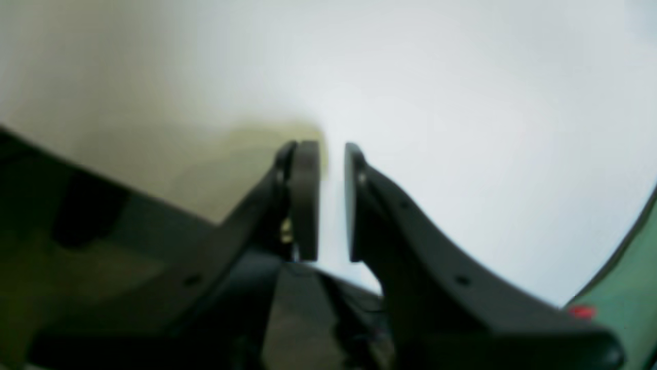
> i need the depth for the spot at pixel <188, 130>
12.1cm
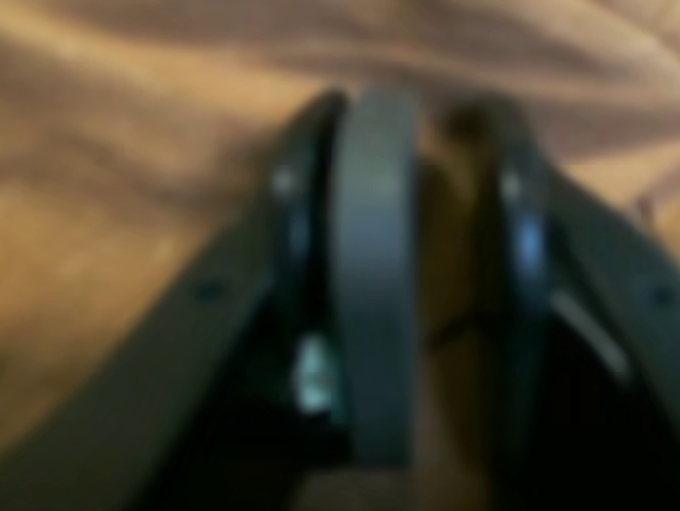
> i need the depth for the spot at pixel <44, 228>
11.2cm
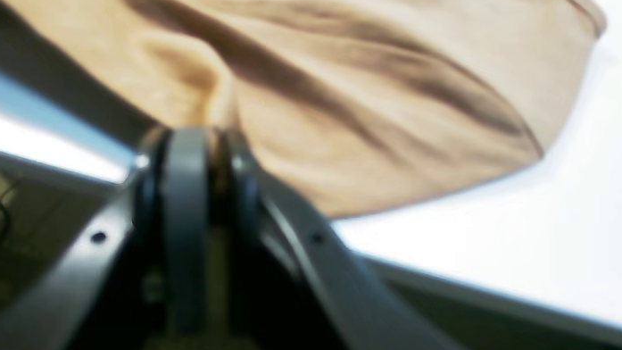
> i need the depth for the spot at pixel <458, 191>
15.0cm
